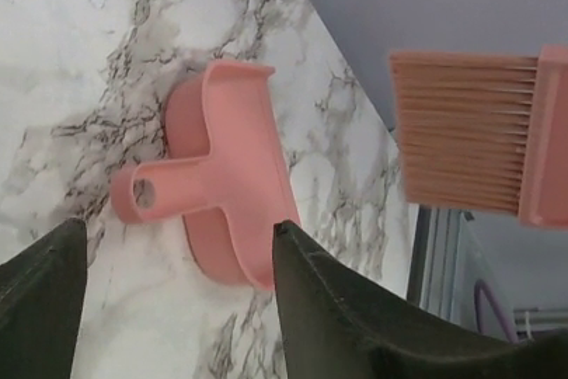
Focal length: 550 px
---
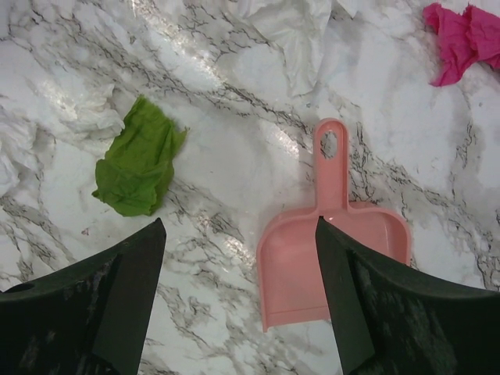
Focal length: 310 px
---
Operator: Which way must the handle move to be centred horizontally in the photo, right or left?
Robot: Left
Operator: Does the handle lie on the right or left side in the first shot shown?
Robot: Left
